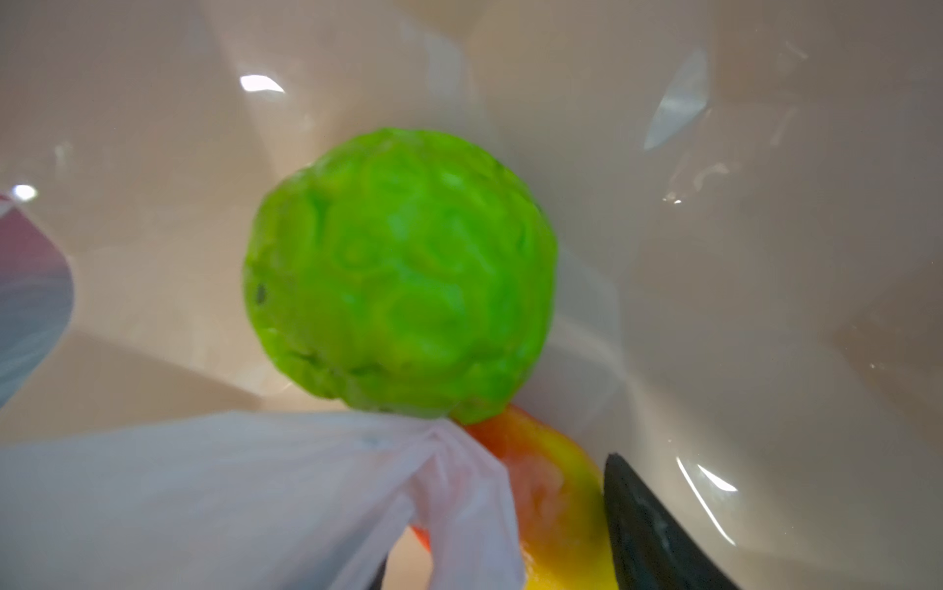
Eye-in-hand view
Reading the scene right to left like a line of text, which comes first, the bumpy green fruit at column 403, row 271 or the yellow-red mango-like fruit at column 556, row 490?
the yellow-red mango-like fruit
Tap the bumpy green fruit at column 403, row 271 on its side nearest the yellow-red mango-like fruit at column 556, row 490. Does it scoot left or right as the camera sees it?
left
